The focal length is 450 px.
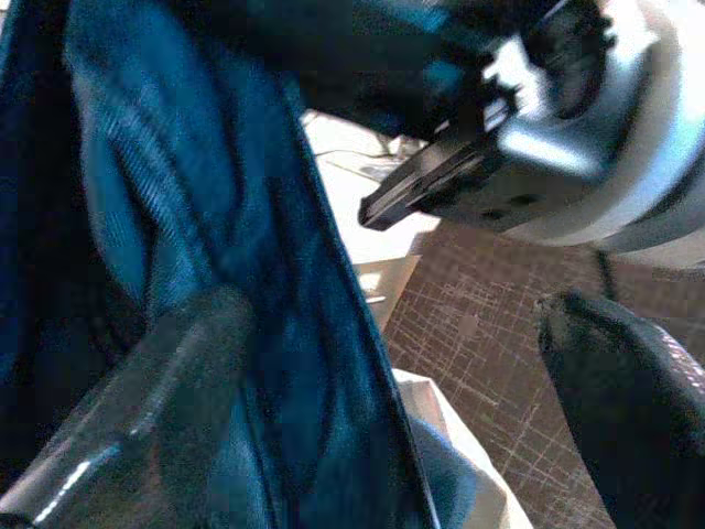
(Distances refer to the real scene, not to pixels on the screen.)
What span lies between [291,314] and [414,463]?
4.3 centimetres

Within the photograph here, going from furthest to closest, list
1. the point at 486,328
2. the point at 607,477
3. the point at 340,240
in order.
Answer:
the point at 486,328
the point at 340,240
the point at 607,477

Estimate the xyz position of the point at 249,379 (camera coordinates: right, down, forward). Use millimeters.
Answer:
(-25, 26, 103)

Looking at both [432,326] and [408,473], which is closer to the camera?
[408,473]

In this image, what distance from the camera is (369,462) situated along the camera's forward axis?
0.100 metres

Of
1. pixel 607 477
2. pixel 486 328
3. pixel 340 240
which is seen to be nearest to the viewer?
pixel 607 477

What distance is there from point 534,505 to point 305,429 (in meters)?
0.465

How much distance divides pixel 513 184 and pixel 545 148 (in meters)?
0.014

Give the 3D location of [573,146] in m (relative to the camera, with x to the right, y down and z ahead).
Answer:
(0.043, -0.024, 0.089)

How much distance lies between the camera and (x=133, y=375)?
2.50 inches

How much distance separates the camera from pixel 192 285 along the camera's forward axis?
0.096 meters

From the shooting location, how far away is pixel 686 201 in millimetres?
98

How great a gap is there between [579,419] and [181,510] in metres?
0.071

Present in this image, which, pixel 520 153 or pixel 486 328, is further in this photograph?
pixel 486 328

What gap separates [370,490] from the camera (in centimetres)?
10.0

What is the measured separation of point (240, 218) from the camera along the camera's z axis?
0.101 meters

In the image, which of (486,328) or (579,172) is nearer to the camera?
(579,172)

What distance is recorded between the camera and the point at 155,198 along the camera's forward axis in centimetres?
9.1

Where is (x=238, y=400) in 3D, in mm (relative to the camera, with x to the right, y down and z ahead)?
(-26, 30, 100)

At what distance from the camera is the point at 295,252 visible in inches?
4.08

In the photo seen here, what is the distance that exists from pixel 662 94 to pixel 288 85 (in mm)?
75

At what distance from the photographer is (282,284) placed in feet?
0.342
